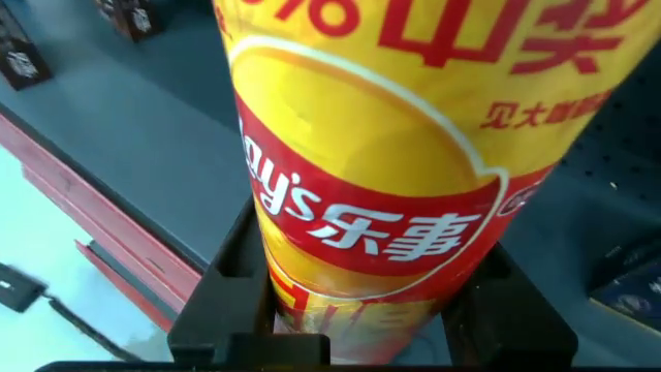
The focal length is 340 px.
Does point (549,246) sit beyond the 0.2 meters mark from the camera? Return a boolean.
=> true
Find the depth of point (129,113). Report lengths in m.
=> 0.397 meters
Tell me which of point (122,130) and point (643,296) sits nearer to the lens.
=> point (643,296)
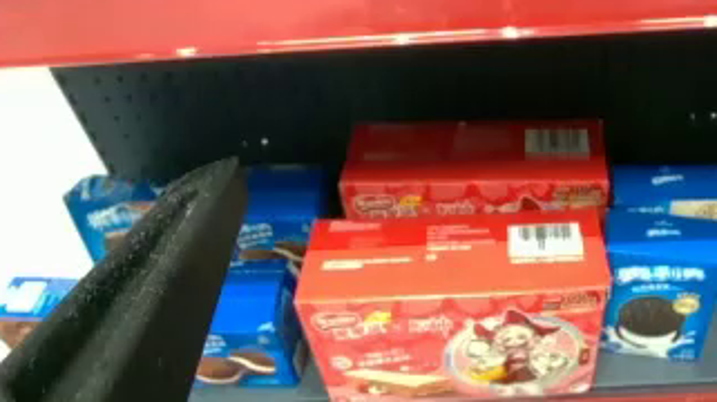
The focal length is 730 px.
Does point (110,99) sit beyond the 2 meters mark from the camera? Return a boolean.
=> false
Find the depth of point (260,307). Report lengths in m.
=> 0.645 meters
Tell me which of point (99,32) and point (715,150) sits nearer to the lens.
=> point (99,32)
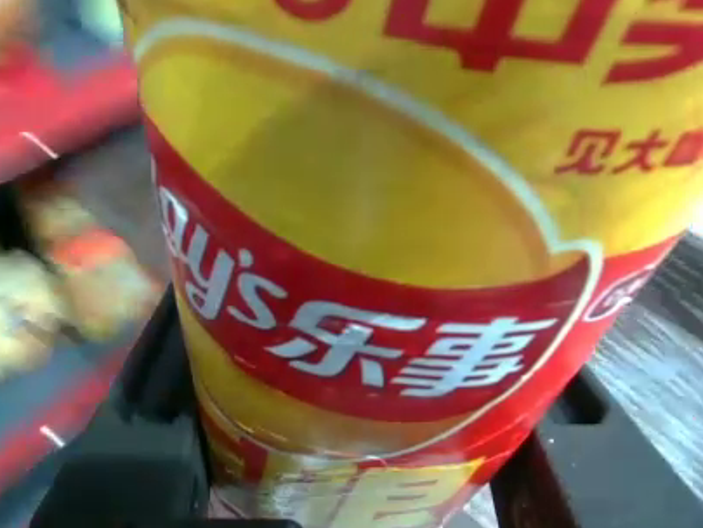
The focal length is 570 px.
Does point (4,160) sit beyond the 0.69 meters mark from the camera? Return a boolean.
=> false
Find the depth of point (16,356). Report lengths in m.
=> 0.621 meters
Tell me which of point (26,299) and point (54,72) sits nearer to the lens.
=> point (54,72)
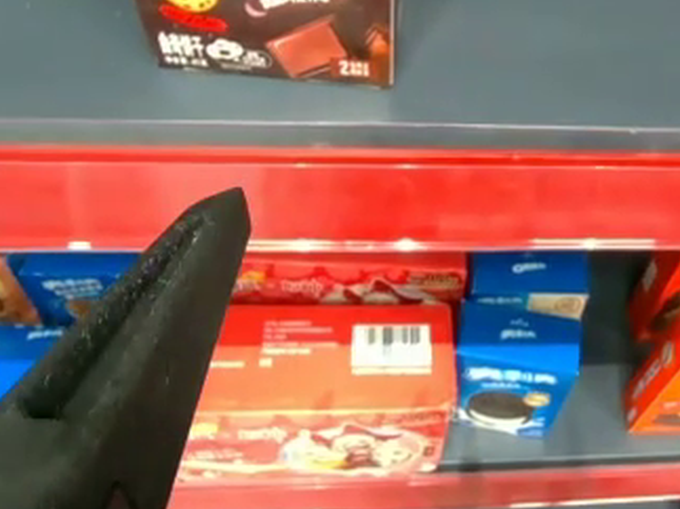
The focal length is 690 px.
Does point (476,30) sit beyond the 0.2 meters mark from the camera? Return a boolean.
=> true
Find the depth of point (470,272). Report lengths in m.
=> 0.561 meters
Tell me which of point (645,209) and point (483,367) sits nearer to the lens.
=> point (645,209)
